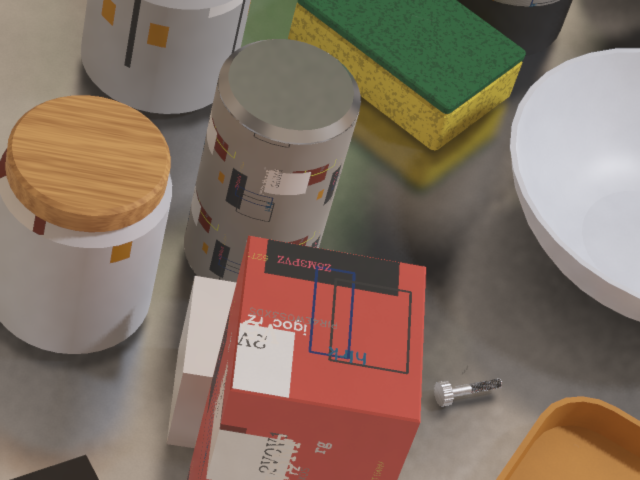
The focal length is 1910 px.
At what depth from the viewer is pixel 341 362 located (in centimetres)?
69.0

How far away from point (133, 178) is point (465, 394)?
0.201 metres

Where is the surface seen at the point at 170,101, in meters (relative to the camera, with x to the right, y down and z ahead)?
(-0.078, -0.072, 0.995)

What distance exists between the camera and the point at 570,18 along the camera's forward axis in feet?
3.686

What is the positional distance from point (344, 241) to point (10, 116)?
18.5 cm

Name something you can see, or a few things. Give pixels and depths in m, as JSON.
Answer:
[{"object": "can", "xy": [270, 153], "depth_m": 0.854}, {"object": "bolt", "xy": [450, 392], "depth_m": 0.911}]

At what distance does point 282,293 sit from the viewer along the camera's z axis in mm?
705

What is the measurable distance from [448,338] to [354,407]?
274 mm

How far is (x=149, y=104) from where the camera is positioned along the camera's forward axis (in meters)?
0.996

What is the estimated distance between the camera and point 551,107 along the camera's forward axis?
39.76 inches

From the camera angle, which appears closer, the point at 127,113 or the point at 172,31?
the point at 127,113

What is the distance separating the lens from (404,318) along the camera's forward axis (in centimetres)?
70.9

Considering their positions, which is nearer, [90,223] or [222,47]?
[90,223]

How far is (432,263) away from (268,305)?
28.7 centimetres

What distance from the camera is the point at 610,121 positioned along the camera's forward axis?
1036 mm

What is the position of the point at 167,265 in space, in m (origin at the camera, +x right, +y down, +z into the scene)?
(-0.075, 0.013, 0.943)

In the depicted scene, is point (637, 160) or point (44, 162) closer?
point (44, 162)

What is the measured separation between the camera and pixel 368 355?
694 millimetres
